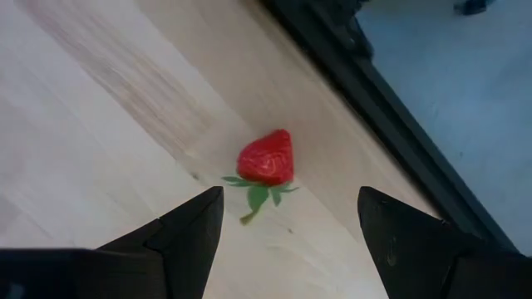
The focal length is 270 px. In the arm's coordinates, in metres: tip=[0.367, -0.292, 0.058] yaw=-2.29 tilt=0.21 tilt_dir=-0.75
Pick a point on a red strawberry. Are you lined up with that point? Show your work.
Red strawberry: at (268, 158)
Going straight down, the gripper lands at: (287, 180)
Offset right in the image ≈ -0.010 m
Offset up in the image ≈ 0.013 m
Image right, in the arm's axes = (cos(yaw), sin(yaw)) = (cos(-2.29), sin(-2.29)) = (-0.659, -0.752)
Image up, in the arm's axes = (-sin(yaw), cos(yaw)) = (0.752, -0.659)
Move = offset right × image right + offset up × image up = -0.010 × (-0.659, -0.752) + 0.013 × (0.752, -0.659) = (0.016, -0.001) m
Target = tip + move = (0.367, -0.292) + (0.016, -0.001) = (0.383, -0.293) m
Length of the move = √(0.016² + (-0.001)²) = 0.016 m
Lined up (within 0.02 m)? 0.016 < 0.02, so yes
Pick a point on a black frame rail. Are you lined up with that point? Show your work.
Black frame rail: at (391, 108)
Going straight down, the gripper lands at: (287, 180)
Offset right in the image ≈ 0.058 m
Offset up in the image ≈ 0.038 m
Image right, in the arm's axes = (cos(yaw), sin(yaw)) = (cos(-2.29), sin(-2.29)) = (-0.659, -0.752)
Image up, in the arm's axes = (-sin(yaw), cos(yaw)) = (0.752, -0.659)
Move = offset right × image right + offset up × image up = 0.058 × (-0.659, -0.752) + 0.038 × (0.752, -0.659) = (-0.010, -0.069) m
Target = tip + move = (0.367, -0.292) + (-0.010, -0.069) = (0.357, -0.361) m
Length of the move = √((-0.010)² + (-0.069)²) = 0.070 m
Lined up (within 0.02 m)? 0.070 ≥ 0.02, so no
